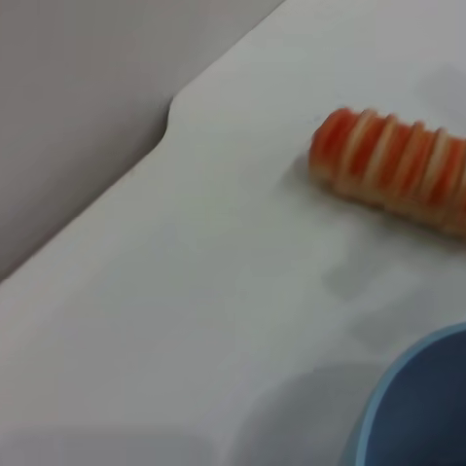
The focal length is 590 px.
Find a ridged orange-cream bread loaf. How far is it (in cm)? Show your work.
Position in the image: (412, 173)
Endpoints: (399, 215), (424, 125)
Size in pixels = √((424 - 399)² + (215 - 125)²) = 93 px
Physical size ≈ 5.6 cm
Distance = focal length · physical size / size in pixels = 590 · 5.6 / 93 = 35.5 cm
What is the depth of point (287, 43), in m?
0.48
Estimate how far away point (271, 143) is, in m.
0.41
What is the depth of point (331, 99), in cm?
43.3
